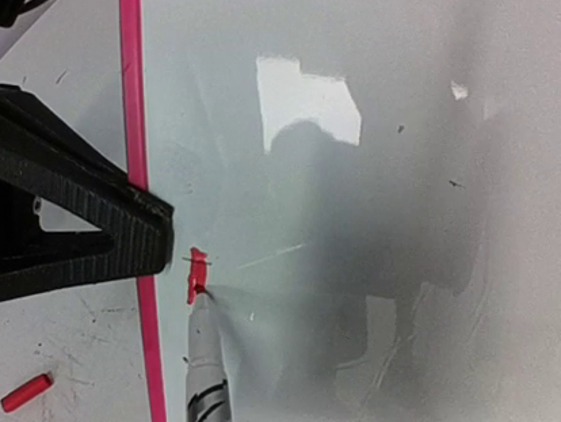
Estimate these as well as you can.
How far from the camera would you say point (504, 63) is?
Around 0.096 m.
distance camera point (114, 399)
Estimated at 0.278 m.
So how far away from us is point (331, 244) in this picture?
About 0.121 m.
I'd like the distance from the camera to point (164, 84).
Maybe 0.115 m.
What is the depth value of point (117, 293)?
Close to 0.325 m.
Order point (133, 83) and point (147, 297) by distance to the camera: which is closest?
Point (133, 83) is in front.
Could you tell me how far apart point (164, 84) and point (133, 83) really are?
Estimated: 0.009 m.
